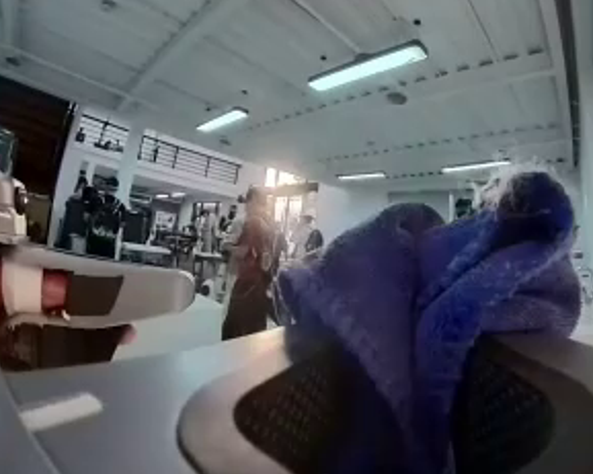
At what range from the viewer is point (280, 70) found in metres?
3.082

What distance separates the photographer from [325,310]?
0.293ft

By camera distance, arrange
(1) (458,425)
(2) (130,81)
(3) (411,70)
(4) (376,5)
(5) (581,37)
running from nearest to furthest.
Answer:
(1) (458,425) → (5) (581,37) → (4) (376,5) → (3) (411,70) → (2) (130,81)

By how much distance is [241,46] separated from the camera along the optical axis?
2.742 meters

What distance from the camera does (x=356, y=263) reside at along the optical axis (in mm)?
92

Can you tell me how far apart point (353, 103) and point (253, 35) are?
58.03 inches

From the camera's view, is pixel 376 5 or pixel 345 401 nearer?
pixel 345 401

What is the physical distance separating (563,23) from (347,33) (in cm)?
178.9

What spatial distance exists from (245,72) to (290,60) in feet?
2.086

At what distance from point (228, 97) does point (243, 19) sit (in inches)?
62.80

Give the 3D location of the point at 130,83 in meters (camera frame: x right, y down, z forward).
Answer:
(-2.305, -1.858, 3.828)

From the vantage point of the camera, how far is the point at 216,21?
2.185 metres

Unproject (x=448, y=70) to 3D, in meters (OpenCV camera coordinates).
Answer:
(1.400, -1.604, 2.446)

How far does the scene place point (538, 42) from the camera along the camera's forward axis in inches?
65.94

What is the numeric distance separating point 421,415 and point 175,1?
312.0 centimetres

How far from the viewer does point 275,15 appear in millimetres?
2217

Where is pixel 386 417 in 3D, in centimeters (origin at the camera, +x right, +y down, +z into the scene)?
(2.3, 5.5, 8.8)

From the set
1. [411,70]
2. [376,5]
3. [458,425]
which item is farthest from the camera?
[411,70]

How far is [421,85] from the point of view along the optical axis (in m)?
2.763

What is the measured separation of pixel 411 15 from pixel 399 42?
0.363 metres

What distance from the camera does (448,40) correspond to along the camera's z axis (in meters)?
2.016

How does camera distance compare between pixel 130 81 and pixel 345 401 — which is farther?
pixel 130 81
